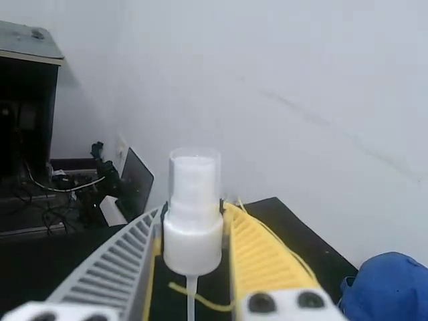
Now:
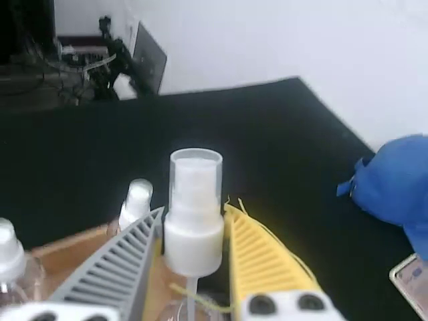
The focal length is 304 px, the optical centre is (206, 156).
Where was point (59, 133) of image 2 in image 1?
[47, 262]
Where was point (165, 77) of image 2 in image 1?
[151, 195]
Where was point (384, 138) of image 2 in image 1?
[365, 257]
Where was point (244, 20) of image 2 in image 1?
[224, 147]
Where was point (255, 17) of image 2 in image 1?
[233, 145]
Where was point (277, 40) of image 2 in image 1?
[254, 164]
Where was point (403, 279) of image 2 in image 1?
out of view
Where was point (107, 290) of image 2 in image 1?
on the gripper
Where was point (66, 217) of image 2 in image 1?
out of view
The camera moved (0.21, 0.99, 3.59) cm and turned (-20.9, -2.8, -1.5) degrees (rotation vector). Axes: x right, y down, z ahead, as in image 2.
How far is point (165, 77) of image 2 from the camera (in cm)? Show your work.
Match in image 1: (151, 195)
Lens distortion: small
Corrected for the turn = (151, 195) rotated by (20.9, 2.8, 1.5) degrees = (166, 81)
Parallax in y = 81 - 77 = 4 px, too small to triangulate
Estimated depth: about 125.2 cm
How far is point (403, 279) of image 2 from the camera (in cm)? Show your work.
Match in image 1: out of view, so can't triangulate
Estimated depth: about 43.2 cm
